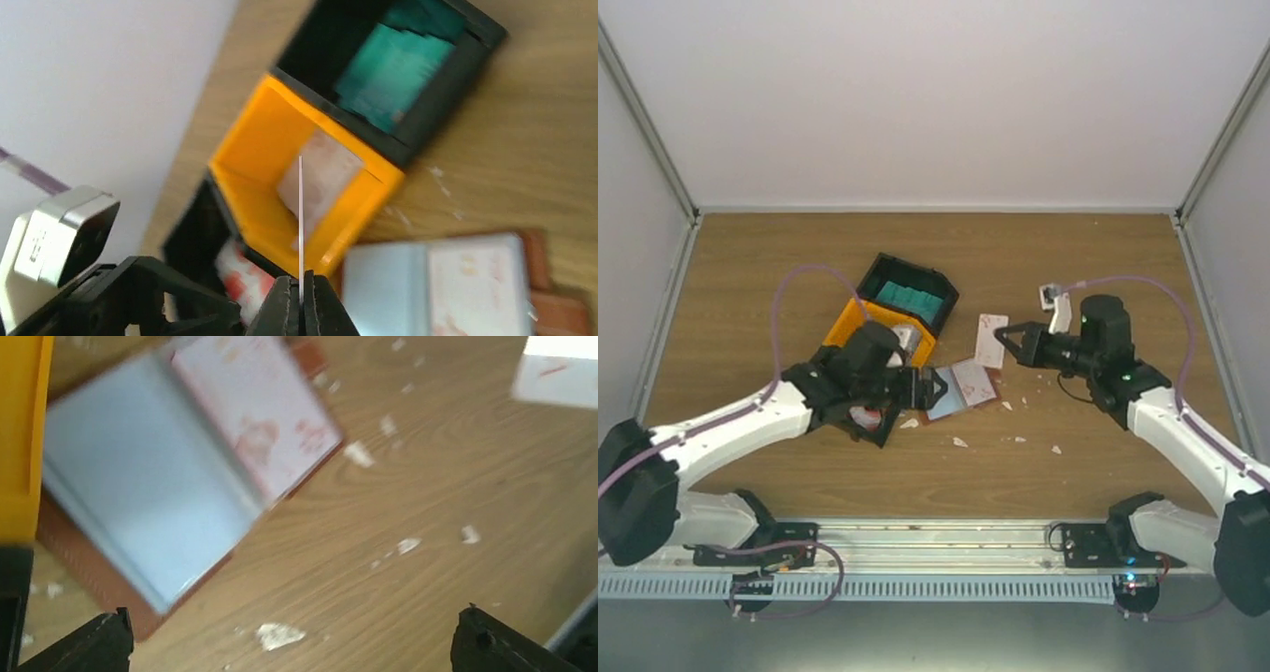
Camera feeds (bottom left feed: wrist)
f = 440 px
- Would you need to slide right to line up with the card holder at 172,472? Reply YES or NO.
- NO
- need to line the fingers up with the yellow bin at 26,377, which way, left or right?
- Left
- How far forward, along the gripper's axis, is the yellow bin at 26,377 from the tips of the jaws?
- 7.6 cm
